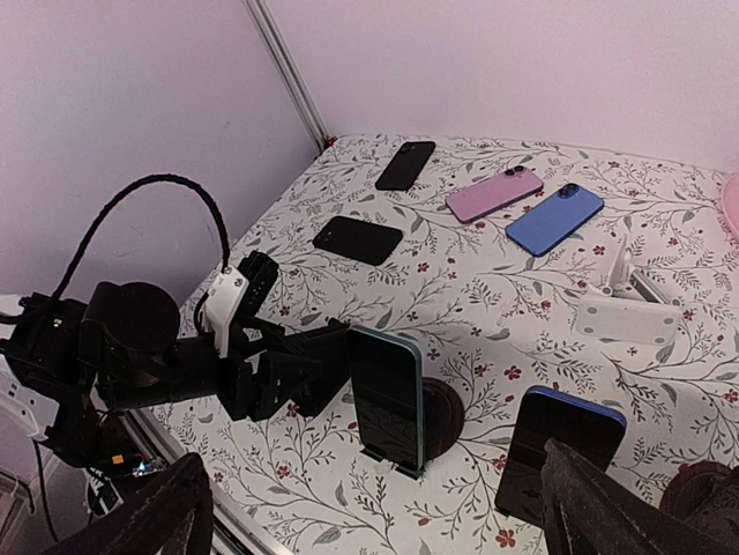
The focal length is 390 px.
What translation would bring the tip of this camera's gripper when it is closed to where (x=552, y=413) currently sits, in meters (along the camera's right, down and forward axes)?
(0.111, 0.033, 0.122)

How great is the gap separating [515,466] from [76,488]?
653 mm

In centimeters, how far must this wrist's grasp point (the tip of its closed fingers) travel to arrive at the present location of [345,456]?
32.4

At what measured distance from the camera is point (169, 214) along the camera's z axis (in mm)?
683

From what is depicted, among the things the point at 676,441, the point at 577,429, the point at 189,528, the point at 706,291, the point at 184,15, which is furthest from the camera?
the point at 184,15

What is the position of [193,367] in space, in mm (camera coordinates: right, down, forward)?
(-152, 78, 307)

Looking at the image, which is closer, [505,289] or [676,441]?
[676,441]

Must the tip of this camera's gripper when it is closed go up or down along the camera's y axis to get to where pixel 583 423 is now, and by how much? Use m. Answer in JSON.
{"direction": "down", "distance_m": 0.037}

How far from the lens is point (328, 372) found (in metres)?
0.435

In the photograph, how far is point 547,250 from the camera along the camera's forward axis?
0.466 meters

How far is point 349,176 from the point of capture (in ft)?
2.474

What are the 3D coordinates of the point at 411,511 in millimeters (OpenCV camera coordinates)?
(38, 222, 324)

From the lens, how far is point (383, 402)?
0.325 metres

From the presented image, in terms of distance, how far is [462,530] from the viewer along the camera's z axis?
296mm

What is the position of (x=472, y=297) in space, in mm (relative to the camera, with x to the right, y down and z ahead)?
(123, 27, 465)

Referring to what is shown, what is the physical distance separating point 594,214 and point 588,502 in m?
0.499

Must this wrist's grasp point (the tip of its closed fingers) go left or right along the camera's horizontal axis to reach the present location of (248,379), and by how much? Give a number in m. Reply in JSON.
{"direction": "left", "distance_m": 0.107}

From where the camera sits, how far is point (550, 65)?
0.506 meters

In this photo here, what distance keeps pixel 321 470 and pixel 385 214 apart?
401mm

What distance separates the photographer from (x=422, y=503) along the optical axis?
0.326m

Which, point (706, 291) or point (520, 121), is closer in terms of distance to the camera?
point (706, 291)

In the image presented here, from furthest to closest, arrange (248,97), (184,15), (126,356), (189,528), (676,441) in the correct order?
(248,97) > (184,15) > (676,441) > (126,356) > (189,528)

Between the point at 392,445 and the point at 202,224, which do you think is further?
the point at 202,224

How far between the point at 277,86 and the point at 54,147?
498 mm

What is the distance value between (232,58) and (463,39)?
46.2 cm

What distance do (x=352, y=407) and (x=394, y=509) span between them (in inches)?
5.00

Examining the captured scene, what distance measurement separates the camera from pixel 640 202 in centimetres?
45.9
